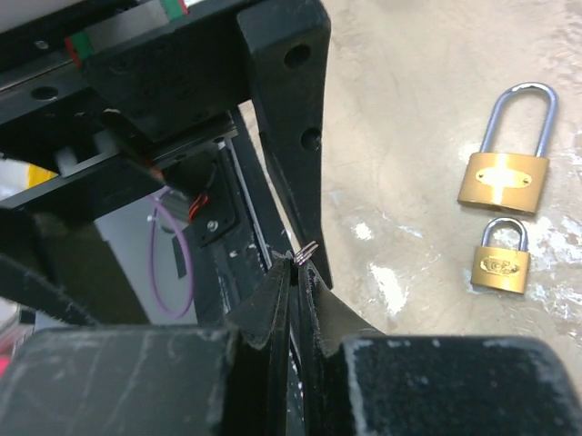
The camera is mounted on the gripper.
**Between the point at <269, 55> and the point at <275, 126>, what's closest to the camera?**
point at <269, 55>

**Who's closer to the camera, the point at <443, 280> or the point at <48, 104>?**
point at <48, 104>

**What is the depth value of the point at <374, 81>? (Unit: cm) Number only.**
40.1

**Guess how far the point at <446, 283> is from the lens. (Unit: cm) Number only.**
29.6

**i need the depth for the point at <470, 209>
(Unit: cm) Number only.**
30.3

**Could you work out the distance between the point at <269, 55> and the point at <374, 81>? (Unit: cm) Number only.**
34.7

